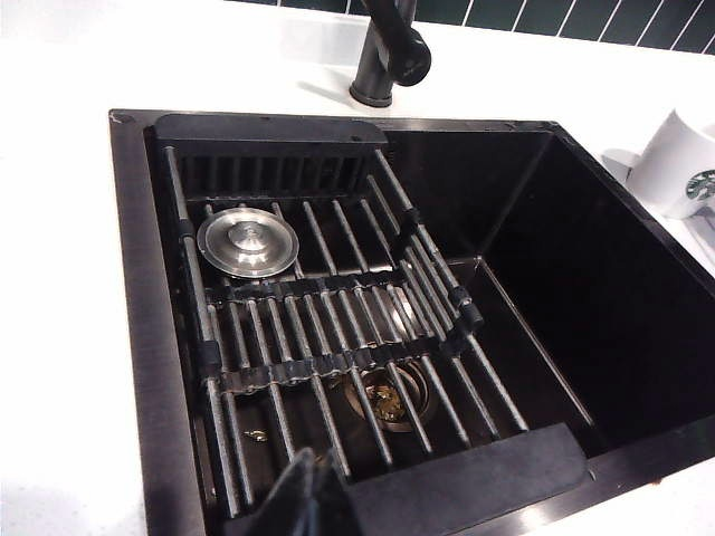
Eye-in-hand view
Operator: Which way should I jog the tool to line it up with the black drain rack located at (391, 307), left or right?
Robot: Right
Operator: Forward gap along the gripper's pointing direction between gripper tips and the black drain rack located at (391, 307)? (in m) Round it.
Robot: Around 0.32 metres
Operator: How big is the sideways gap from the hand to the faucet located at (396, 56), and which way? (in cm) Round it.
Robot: Right: 3 centimetres
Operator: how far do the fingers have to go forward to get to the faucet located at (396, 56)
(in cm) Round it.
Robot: Around 43 centimetres
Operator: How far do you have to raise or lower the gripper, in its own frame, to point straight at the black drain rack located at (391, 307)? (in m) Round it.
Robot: Down: 0.17 metres
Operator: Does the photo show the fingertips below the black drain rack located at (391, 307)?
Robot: Yes
